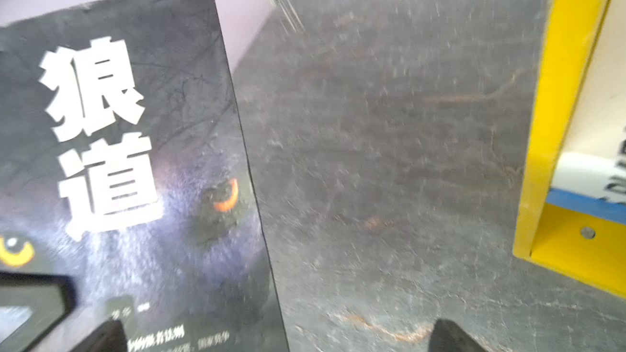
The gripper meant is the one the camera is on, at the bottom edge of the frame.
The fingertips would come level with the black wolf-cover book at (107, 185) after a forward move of 8.0 cm.
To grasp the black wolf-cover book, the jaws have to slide left.
